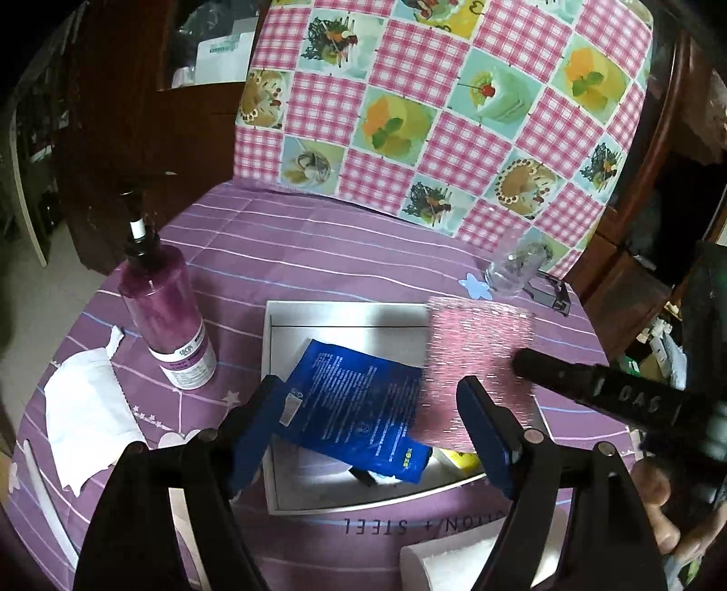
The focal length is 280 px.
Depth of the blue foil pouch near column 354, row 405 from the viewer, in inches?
8.5 inches.
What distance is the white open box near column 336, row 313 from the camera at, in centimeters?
About 29.5 centimeters.
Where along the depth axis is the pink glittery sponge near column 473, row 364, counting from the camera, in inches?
The pink glittery sponge near column 473, row 364 sits about 6.5 inches away.
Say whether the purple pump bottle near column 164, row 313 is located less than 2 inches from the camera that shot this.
no
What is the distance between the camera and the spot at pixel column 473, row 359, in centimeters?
I'd estimate 16.7 centimeters.
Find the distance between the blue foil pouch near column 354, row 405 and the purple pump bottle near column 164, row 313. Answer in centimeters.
Close to 16.0 centimeters.
